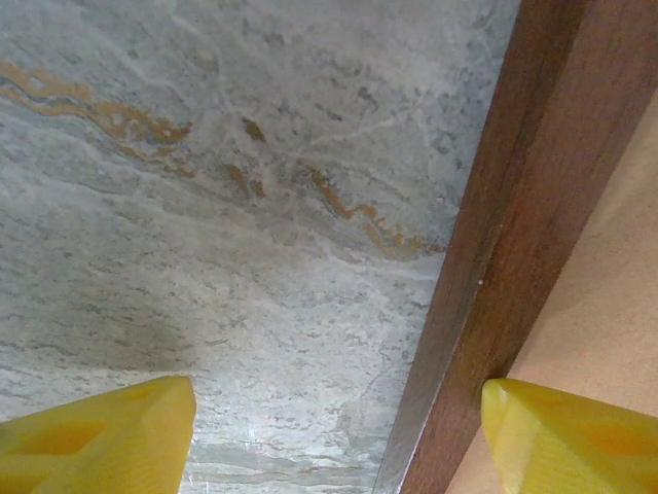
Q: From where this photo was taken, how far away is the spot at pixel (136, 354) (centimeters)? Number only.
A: 9.3
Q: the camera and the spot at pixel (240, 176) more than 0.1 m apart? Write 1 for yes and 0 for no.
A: 0
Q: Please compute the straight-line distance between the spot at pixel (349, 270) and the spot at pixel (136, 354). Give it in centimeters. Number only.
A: 5.4
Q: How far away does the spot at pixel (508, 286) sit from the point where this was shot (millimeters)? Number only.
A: 78
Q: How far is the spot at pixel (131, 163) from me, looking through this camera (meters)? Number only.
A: 0.067
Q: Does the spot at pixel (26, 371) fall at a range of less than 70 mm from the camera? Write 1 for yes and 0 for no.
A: 0
